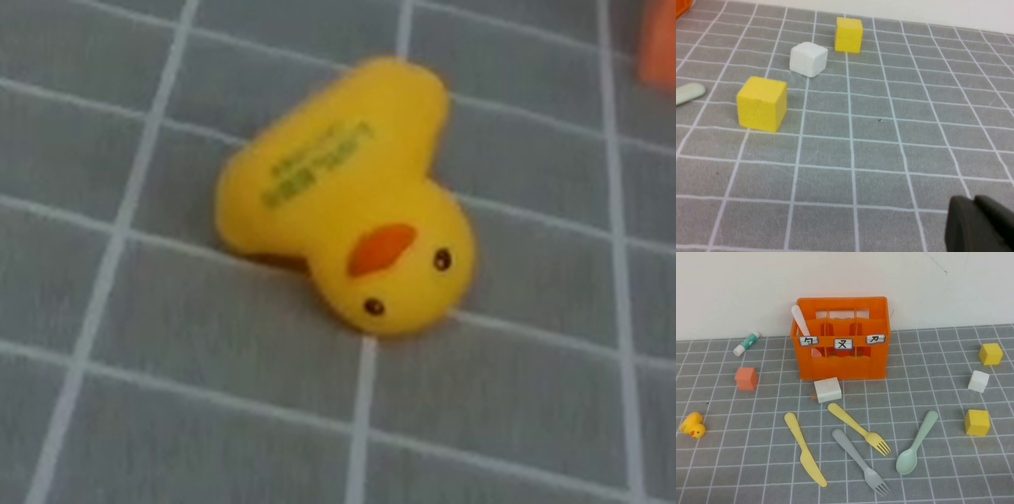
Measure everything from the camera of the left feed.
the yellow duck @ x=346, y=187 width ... 40 mm
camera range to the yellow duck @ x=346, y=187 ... 297 mm
